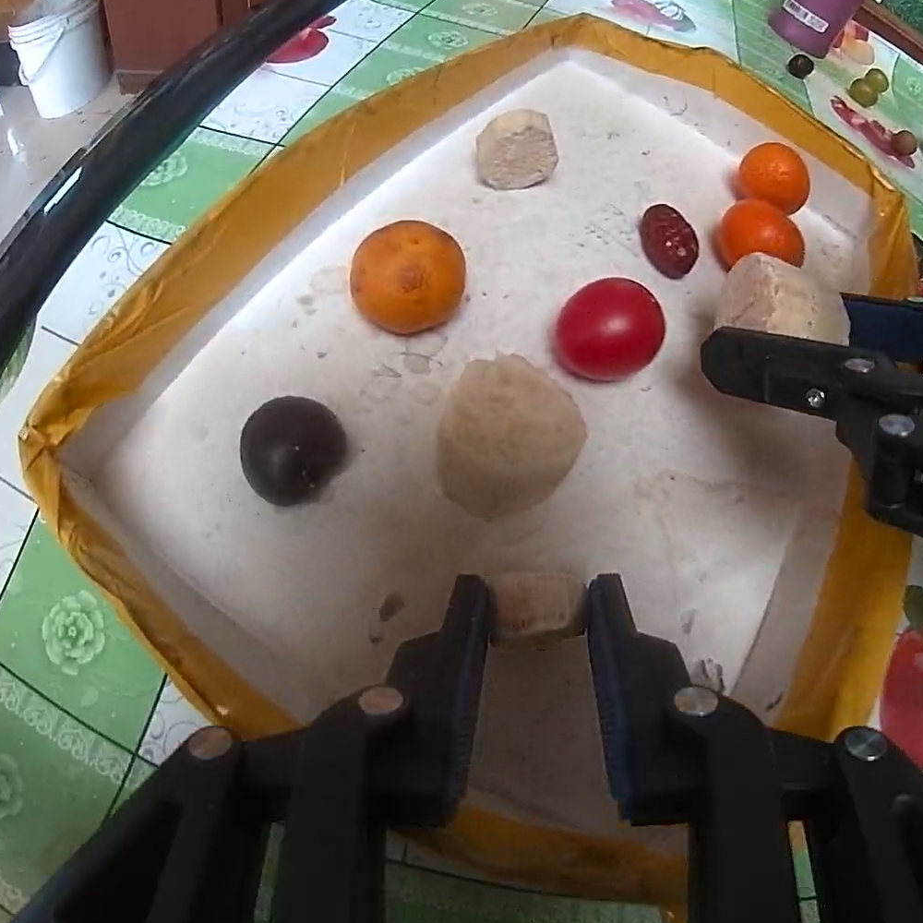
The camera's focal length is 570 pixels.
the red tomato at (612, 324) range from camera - 6 in
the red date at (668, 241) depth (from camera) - 7 in
